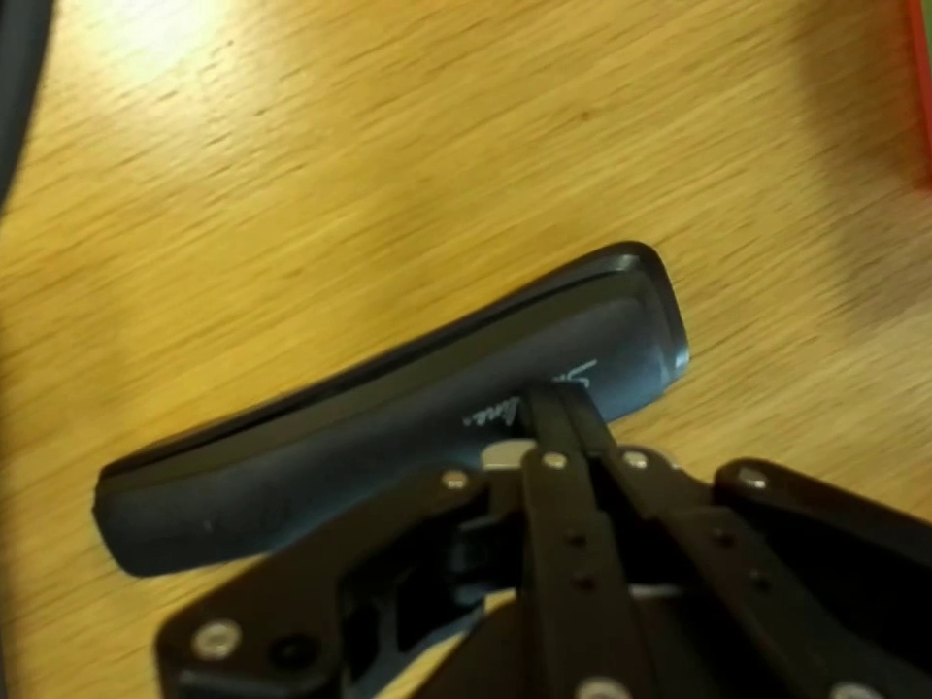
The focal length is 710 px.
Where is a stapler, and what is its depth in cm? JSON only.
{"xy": [378, 426], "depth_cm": 16.8}
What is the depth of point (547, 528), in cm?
10.0
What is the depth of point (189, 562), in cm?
17.7
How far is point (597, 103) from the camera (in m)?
0.202
